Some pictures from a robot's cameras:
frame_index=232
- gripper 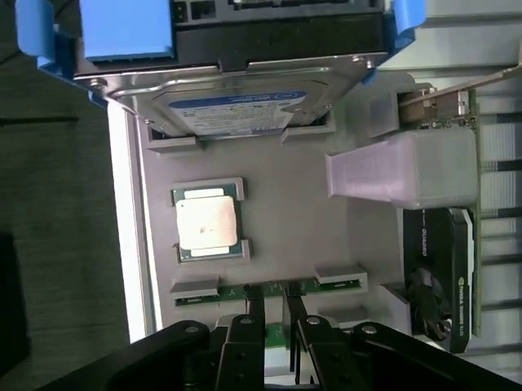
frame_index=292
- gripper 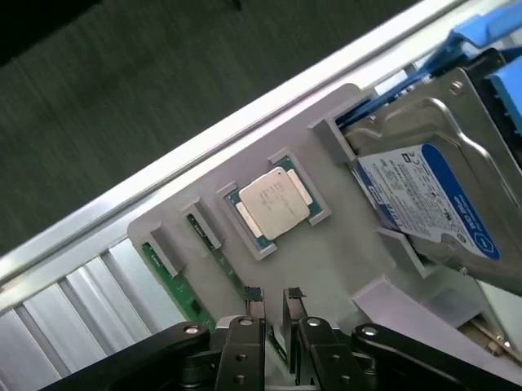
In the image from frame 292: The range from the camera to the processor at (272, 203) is 23.0 centimetres.
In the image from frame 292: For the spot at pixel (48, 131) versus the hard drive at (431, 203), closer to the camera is the hard drive at (431, 203).
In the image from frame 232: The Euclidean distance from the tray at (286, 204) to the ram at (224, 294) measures 8.2 centimetres.
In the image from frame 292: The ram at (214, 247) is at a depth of 22.4 centimetres.
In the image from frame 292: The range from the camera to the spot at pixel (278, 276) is 24.6 centimetres.
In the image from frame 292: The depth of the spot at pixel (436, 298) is 24.7 centimetres.
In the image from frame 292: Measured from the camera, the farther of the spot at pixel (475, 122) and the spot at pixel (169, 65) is the spot at pixel (169, 65).
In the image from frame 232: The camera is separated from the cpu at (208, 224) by 23.7 centimetres.
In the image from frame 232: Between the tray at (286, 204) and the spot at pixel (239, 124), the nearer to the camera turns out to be the spot at pixel (239, 124).
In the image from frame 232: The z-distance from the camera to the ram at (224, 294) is 23.9 centimetres.
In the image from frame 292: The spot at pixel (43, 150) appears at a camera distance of 104.6 centimetres.
